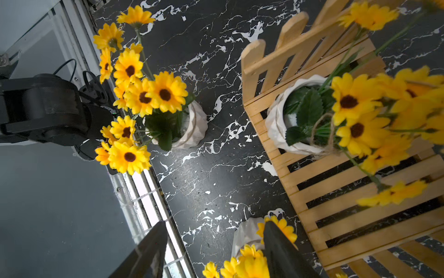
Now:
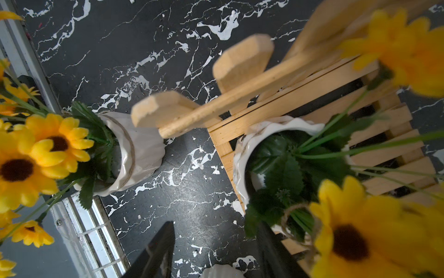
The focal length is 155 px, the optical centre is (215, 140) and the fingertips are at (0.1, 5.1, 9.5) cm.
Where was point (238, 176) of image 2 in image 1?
[277, 116]
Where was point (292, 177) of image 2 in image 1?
[315, 107]
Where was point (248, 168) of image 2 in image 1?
[283, 112]
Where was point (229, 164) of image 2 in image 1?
[261, 128]
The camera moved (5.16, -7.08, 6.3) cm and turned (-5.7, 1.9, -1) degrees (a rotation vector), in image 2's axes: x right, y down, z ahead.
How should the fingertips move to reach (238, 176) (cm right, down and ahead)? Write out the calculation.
Same point in image 1: (277, 116)
Lens distortion: small
With the camera's turn undone = (277, 116) rotated by (5.7, -1.9, 1) degrees = (273, 101)
Parallax in y = 101 - 176 = -75 px
Pixels from centre = 101 - 140 = -39 px
Depth = (focal length * move down - pixels from centre * move ahead) / parallax = (155 * (-7.08) - (-39) * 6.3) / (-75) = (-1097.4 - (-245.7)) / (-75) = -851.7 / (-75) = 11.4 cm
Right of the camera = (x - centre x) * depth / focal length = (238 - 215) * 11.4 / 155 = 1.7 cm
Down from the camera = (y - centre y) * depth / focal length = (176 - 140) * 11.4 / 155 = 2.6 cm
Offset = (right, down, depth) - fingertips = (1.7, 2.6, 11.4) - (0.1, 5.1, 9.5) = (1.6, -2.5, 1.9) cm
Between the fingers? no
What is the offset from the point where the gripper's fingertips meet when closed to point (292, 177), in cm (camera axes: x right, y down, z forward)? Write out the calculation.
Same point in image 1: (315, 107)
Lens distortion: small
With the camera's turn undone = (315, 107) rotated by (5.7, -1.9, 1) degrees = (311, 93)
Parallax in y = 93 - 177 = -84 px
Pixels from centre = 93 - 140 = -47 px
Depth = (focal length * move down - pixels from centre * move ahead) / parallax = (155 * (-7.08) - (-47) * 6.3) / (-84) = (-1097.4 - (-296.1)) / (-84) = -801.3 / (-84) = 9.5 cm
Right of the camera ≈ 4.8 cm
Down from the camera ≈ 2.1 cm
Offset = (right, down, depth) - fingertips = (4.8, 2.1, 9.5) - (0.1, 5.1, 9.5) = (4.7, -3.0, 0.0) cm
Between the fingers? no
